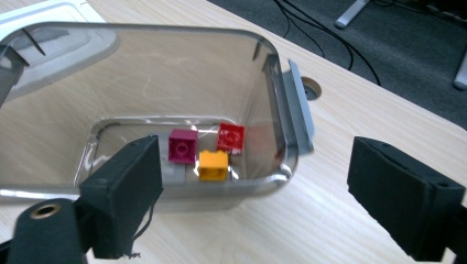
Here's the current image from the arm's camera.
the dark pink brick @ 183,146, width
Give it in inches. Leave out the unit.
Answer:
1.3
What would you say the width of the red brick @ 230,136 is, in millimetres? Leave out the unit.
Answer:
32
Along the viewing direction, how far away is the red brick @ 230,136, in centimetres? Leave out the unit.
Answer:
30.1
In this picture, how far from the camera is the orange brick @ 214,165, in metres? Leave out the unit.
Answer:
0.260
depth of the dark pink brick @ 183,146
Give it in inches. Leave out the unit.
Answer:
11.3
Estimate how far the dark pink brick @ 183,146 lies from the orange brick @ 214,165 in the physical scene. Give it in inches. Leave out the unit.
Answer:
2.0
